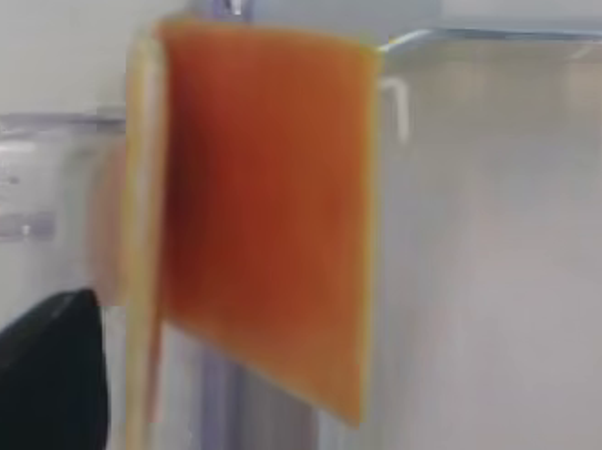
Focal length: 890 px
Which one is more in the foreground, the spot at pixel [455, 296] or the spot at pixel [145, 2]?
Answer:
the spot at pixel [145, 2]
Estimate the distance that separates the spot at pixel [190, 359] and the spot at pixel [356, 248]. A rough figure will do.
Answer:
110mm
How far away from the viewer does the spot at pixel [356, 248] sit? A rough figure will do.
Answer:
181mm
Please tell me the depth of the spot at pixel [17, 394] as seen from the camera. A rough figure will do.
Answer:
97mm
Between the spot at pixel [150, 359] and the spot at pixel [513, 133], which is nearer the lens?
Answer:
the spot at pixel [150, 359]
